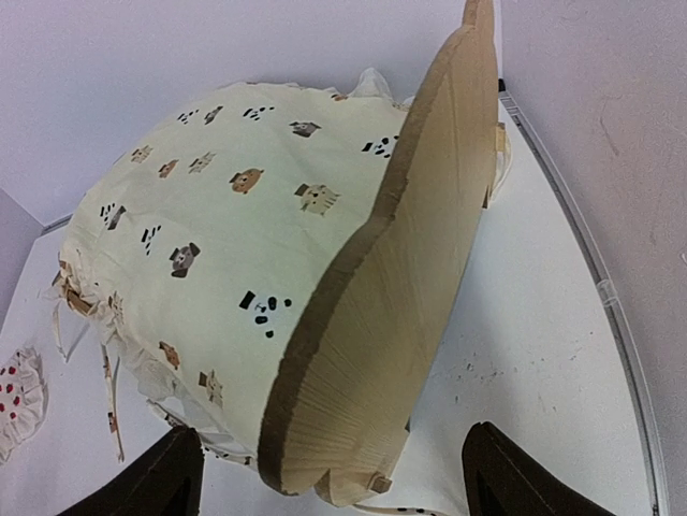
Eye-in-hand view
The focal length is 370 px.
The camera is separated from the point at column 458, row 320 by 354 mm.
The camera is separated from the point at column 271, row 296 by 237 mm.
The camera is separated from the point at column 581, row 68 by 287 mm.
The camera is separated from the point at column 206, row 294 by 246 mm.
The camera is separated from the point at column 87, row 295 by 382 mm.
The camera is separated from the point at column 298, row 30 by 474 mm.
